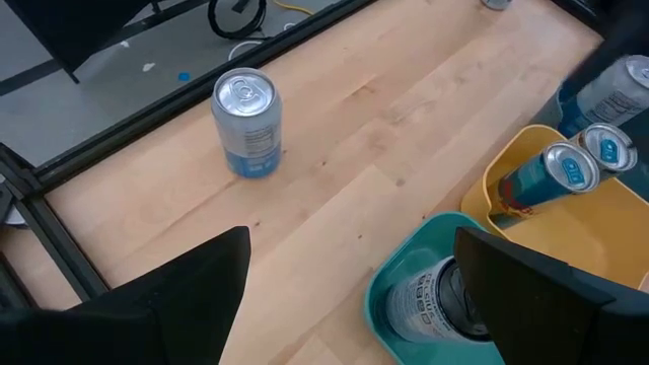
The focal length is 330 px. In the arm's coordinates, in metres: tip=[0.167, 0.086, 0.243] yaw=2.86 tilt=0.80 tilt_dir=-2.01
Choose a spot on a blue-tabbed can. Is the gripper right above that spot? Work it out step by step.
Blue-tabbed can: at (560, 172)
Where the gripper would land: (300, 308)
Gap right in the image: about 0.213 m
Gap up in the image: about 0.100 m
Image right, in the arm's axes = (cos(yaw), sin(yaw)) = (cos(2.86), sin(2.86)) = (-0.961, 0.278)
Image up, in the arm's axes = (-sin(yaw), cos(yaw)) = (-0.278, -0.961)
Move = gap right * image right + gap up * image up = 0.213 * (-0.961, 0.278) + 0.100 * (-0.278, -0.961) = (-0.232, -0.037) m
Goal = tip + move = (0.167, 0.086) + (-0.232, -0.037) = (-0.065, 0.049) m
Distance to move = sqrt((-0.232)^2 + (-0.037)^2) = 0.235 m
Lined up (within 0.02 m)? 0.235 >= 0.02, so no
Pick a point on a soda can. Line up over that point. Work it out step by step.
Soda can: at (246, 101)
Where the gripper would land: (300, 308)
Gap right in the image: about -0.061 m
Gap up in the image: about 0.160 m
Image right, in the arm's axes = (cos(yaw), sin(yaw)) = (cos(2.86), sin(2.86)) = (-0.961, 0.278)
Image up, in the arm's axes = (-sin(yaw), cos(yaw)) = (-0.278, -0.961)
Move = gap right * image right + gap up * image up = -0.061 * (-0.961, 0.278) + 0.160 * (-0.278, -0.961) = (0.014, -0.171) m
Goal = tip + move = (0.167, 0.086) + (0.014, -0.171) = (0.181, -0.085) m
Distance to move = sqrt(0.014^2 + (-0.171)^2) = 0.172 m
Lined up already (within 0.02 m)? 0.172 >= 0.02, so no
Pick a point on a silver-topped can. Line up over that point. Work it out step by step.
Silver-topped can: at (602, 140)
Where the gripper would land: (300, 308)
Gap right in the image: about 0.268 m
Gap up in the image: about 0.138 m
Image right, in the arm's axes = (cos(yaw), sin(yaw)) = (cos(2.86), sin(2.86)) = (-0.961, 0.278)
Image up, in the arm's axes = (-sin(yaw), cos(yaw)) = (-0.278, -0.961)
Move = gap right * image right + gap up * image up = 0.268 * (-0.961, 0.278) + 0.138 * (-0.278, -0.961) = (-0.296, -0.058) m
Goal = tip + move = (0.167, 0.086) + (-0.296, -0.058) = (-0.129, 0.028) m
Distance to move = sqrt((-0.296)^2 + (-0.058)^2) = 0.302 m
Lined up already (within 0.02 m)? 0.302 >= 0.02, so no
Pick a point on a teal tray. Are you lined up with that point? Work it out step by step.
Teal tray: at (427, 246)
Where the gripper would land: (300, 308)
Gap right in the image: about 0.140 m
Gap up in the image: about 0.066 m
Image right, in the arm's axes = (cos(yaw), sin(yaw)) = (cos(2.86), sin(2.86)) = (-0.961, 0.278)
Image up, in the arm's axes = (-sin(yaw), cos(yaw)) = (-0.278, -0.961)
Move = gap right * image right + gap up * image up = 0.140 * (-0.961, 0.278) + 0.066 * (-0.278, -0.961) = (-0.153, -0.025) m
Goal = tip + move = (0.167, 0.086) + (-0.153, -0.025) = (0.014, 0.061) m
Distance to move = sqrt((-0.153)^2 + (-0.025)^2) = 0.155 m
Lined up (within 0.02 m)? 0.155 >= 0.02, so no
